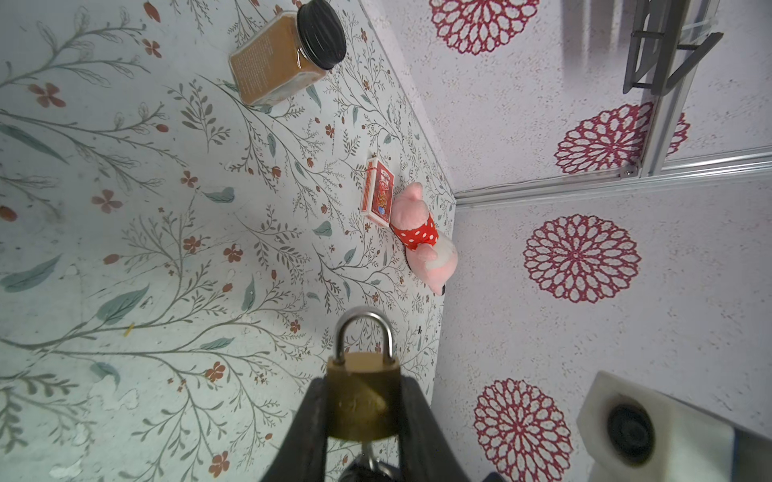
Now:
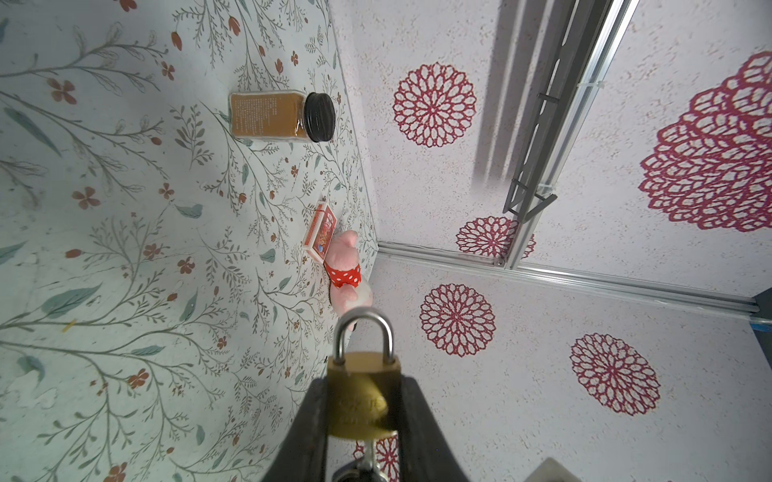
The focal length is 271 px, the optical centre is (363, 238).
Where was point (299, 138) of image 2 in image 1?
[309, 75]
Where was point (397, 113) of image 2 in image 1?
[439, 26]
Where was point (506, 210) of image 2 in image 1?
[628, 88]
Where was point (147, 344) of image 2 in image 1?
[215, 338]
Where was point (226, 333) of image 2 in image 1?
[297, 316]
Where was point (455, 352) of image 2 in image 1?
[583, 298]
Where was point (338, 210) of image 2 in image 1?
[395, 166]
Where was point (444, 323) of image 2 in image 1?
[560, 267]
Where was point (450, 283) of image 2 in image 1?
[558, 217]
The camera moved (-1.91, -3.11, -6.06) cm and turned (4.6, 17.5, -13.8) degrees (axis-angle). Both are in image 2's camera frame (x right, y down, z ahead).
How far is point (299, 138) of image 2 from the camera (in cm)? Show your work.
Same point in image 1: (309, 75)
Lens distortion: small, but non-square pixels can throw off triangulation
Depth by eye ≈ 27.2 cm
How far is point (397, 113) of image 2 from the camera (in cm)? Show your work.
Same point in image 1: (439, 26)
Lens distortion: small, but non-square pixels can throw off triangulation
Depth by eye ≈ 60.2 cm
